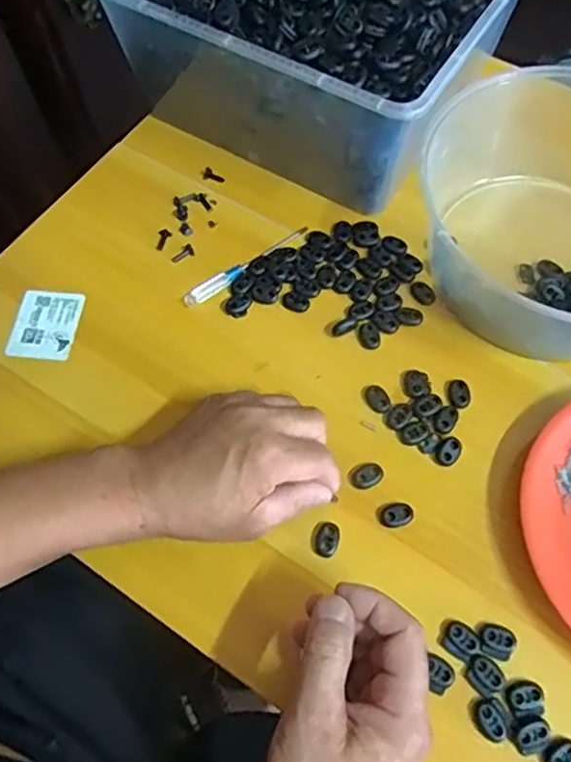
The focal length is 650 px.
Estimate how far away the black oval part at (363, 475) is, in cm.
44.5
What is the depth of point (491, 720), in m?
0.373
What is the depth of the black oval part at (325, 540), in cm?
42.5
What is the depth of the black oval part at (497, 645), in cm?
39.5
